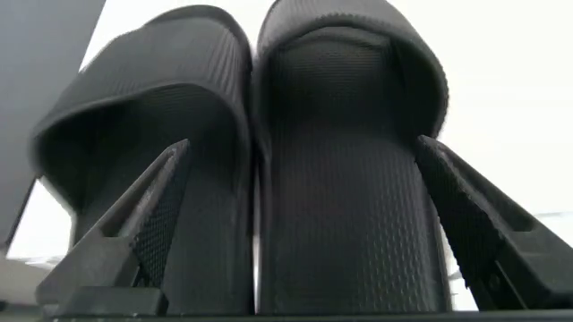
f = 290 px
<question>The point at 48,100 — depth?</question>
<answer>23.0 cm</answer>
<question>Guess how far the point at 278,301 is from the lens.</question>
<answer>13.1 cm</answer>
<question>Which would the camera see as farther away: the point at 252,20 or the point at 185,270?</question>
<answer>The point at 252,20</answer>
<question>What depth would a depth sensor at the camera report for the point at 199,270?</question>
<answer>13.9 cm</answer>
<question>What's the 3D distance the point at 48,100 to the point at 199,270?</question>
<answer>19.9 cm</answer>
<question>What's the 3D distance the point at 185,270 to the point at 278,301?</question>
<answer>4.7 cm</answer>
